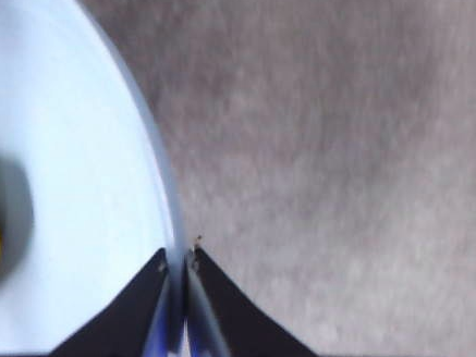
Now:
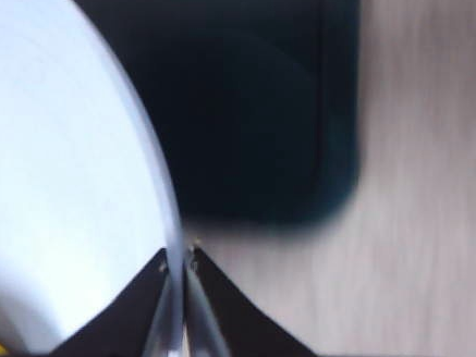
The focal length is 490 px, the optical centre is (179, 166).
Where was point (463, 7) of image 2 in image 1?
out of view
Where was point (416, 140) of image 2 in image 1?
out of view
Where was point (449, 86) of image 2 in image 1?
out of view
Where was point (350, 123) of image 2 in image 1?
out of view
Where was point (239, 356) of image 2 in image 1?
on the gripper
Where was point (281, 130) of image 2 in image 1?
out of view
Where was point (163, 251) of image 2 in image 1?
on the gripper
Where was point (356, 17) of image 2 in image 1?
out of view
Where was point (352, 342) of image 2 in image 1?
out of view
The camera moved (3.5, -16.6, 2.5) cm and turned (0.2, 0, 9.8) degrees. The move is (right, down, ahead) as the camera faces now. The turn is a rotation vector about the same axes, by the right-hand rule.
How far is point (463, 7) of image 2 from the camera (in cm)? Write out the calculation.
Match in image 1: out of view, so can't triangulate
Depth by eye ≈ 16.7 cm
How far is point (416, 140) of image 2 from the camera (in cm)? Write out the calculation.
Match in image 1: out of view, so can't triangulate
Depth by eye ≈ 17.7 cm
